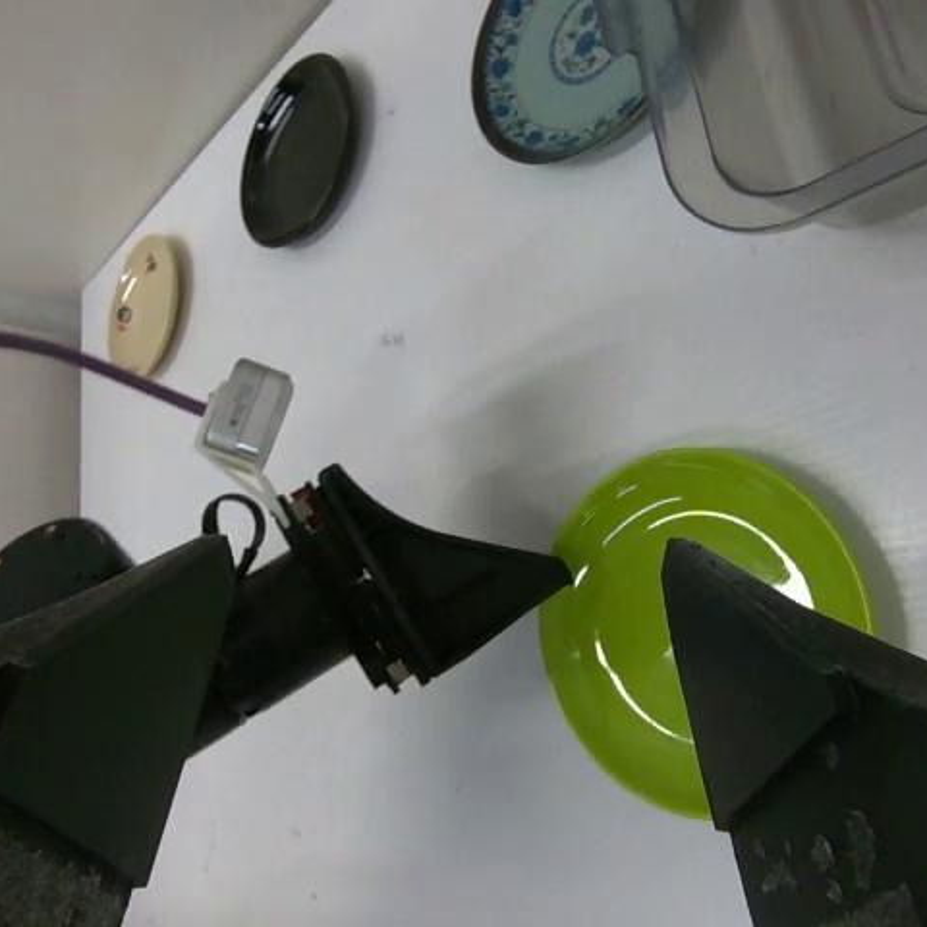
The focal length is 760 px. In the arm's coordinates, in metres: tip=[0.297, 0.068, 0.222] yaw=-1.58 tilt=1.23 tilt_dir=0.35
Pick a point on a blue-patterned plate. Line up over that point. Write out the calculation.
Blue-patterned plate: pixel (553, 95)
Spot straight below the gripper: (827, 583)
Gap right in the picture ≈ -0.118 m
Gap up in the picture ≈ 0.269 m
Picture right, in the arm's axes = (cos(yaw), sin(yaw)) = (cos(-1.58), sin(-1.58)) = (-0.009, -1.000)
Picture up, in the arm's axes = (-sin(yaw), cos(yaw)) = (1.000, -0.009)
Move = gap right * picture right + gap up * picture up = -0.118 * (-0.009, -1.000) + 0.269 * (1.000, -0.009) = (0.270, 0.116) m
New position = tip + move = (0.297, 0.068) + (0.270, 0.116) = (0.567, 0.184) m
Length of the move = sqrt(0.270^2 + 0.116^2) = 0.294 m
Lined up already (within 0.02 m)? 0.294 >= 0.02, so no
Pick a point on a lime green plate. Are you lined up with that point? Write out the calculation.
Lime green plate: pixel (607, 655)
Spot straight below the gripper: (827, 583)
Gap right in the picture ≈ -0.105 m
Gap up in the picture ≈ -0.029 m
Picture right, in the arm's axes = (cos(yaw), sin(yaw)) = (cos(-1.58), sin(-1.58)) = (-0.009, -1.000)
Picture up, in the arm's axes = (-sin(yaw), cos(yaw)) = (1.000, -0.009)
Move = gap right * picture right + gap up * picture up = -0.105 * (-0.009, -1.000) + (-0.029) * (1.000, -0.009) = (-0.028, 0.105) m
New position = tip + move = (0.297, 0.068) + (-0.028, 0.105) = (0.269, 0.173) m
Length of the move = sqrt((-0.028)^2 + 0.105^2) = 0.109 m
Lined up (within 0.02 m)? 0.109 >= 0.02, so no
